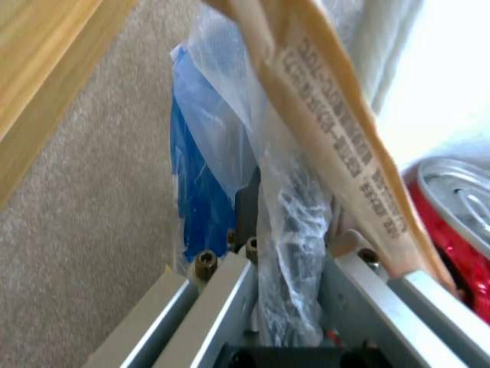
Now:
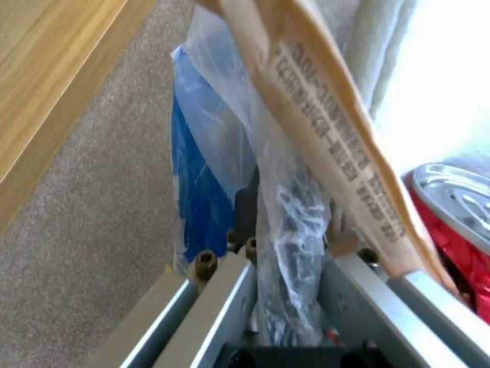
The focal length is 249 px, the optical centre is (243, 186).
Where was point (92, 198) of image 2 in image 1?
[83, 197]
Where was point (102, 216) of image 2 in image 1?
[93, 214]
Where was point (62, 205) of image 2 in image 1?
[50, 206]
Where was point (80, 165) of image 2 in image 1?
[67, 161]
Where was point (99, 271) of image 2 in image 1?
[92, 272]
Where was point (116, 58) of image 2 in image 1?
[103, 56]
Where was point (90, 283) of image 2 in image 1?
[83, 286]
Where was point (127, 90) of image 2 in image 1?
[116, 87]
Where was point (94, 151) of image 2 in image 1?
[83, 148]
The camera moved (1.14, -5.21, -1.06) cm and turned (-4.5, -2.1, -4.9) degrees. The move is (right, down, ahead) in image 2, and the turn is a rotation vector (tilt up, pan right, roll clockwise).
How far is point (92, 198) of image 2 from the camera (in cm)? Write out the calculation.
Same point in image 1: (83, 197)
Lens distortion: small
Without the rotation = (83, 197) rotated by (4.5, 2.1, 4.9) degrees = (96, 164)
Disparity in y = 164 - 198 = -34 px
Pixels from centre = 164 - 186 = -22 px
Depth = (focal length * move down - pixels from centre * move ahead) / disparity = (249 * (-5.21) - (-22) * (-1.06)) / (-34) = (-1297.29 - 23.32) / (-34) = -1320.61 / (-34) = 38.8 cm
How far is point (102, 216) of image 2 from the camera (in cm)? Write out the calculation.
Same point in image 1: (93, 214)
Lens distortion: small, but non-square pixels can throw off triangulation
Depth by eye: about 39.6 cm
